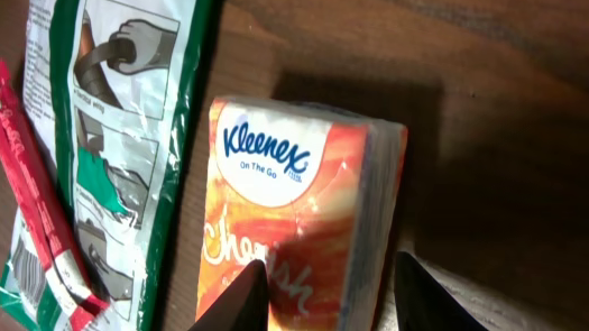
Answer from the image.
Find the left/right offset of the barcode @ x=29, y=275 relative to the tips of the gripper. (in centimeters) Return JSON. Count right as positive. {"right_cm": -16.9}
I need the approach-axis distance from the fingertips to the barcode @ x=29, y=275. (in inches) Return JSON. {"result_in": 3.4}
